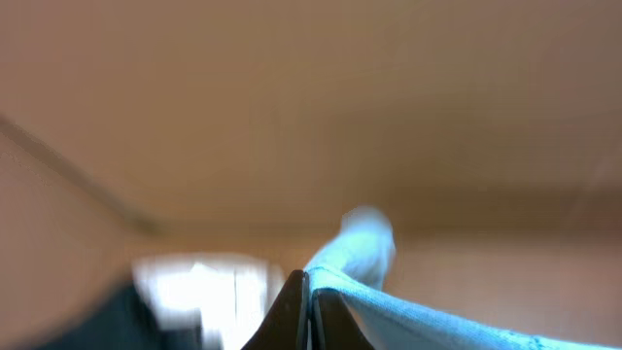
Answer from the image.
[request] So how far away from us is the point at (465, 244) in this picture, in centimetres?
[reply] 45.9cm
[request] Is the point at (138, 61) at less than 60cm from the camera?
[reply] Yes
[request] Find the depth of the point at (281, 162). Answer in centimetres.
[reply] 38.5cm
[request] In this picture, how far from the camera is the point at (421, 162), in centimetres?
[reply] 34.5cm
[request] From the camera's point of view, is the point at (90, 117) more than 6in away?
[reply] Yes
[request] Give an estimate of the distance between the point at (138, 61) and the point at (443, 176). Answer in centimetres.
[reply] 34.1cm
